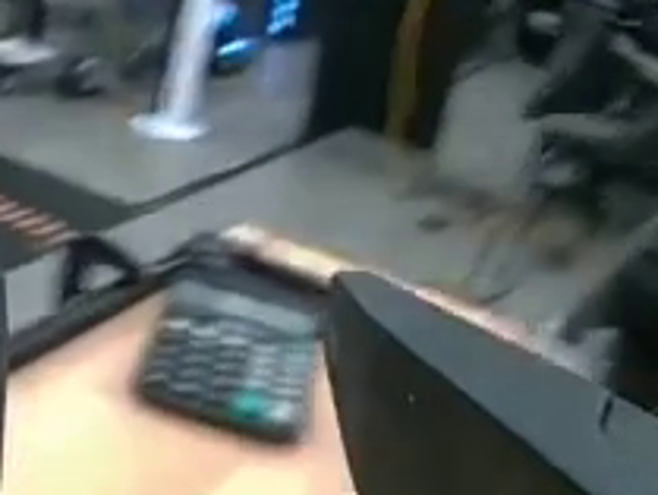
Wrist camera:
pixel 300,430 ↔ pixel 306,190 distance (meters):
3.63
pixel 628,307 distance to camera (meters):
0.79
measured distance pixel 426,115 to pixel 215,1 (meters):
1.12
pixel 215,1 distance from viewpoint (meters):
4.83
larger camera distance pixel 136,304 or pixel 306,190:
pixel 306,190
spatial distance pixel 628,307 to pixel 136,304 (meters):
0.36
distance from camera to pixel 80,105 (meters):
4.74
pixel 300,430 depth (meters):
0.70
